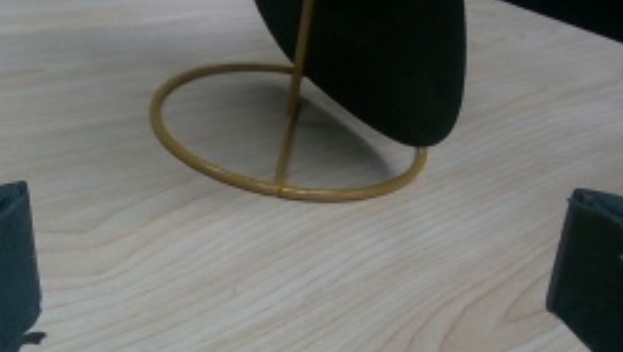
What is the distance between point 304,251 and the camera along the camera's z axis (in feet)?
0.737

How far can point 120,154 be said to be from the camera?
0.260m

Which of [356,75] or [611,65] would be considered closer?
[356,75]

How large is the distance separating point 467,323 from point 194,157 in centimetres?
14.2

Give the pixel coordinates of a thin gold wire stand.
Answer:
(289,127)

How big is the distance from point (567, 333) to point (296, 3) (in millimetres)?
202

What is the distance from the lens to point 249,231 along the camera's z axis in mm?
229

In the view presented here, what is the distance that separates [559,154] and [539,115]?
0.059 meters

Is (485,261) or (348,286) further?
(485,261)

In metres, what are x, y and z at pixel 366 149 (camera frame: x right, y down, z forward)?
(0.029, -0.014, 0.309)

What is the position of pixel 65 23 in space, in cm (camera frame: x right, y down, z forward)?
(-18.9, -11.8, 39.7)

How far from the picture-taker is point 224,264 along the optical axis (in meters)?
0.209

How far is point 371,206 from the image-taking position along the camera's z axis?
26.3 cm

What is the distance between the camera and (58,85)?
0.310 metres

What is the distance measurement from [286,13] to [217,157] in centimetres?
9.5

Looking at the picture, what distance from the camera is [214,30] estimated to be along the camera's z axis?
1.427 ft

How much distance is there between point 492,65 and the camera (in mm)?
479

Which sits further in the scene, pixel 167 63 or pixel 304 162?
pixel 167 63
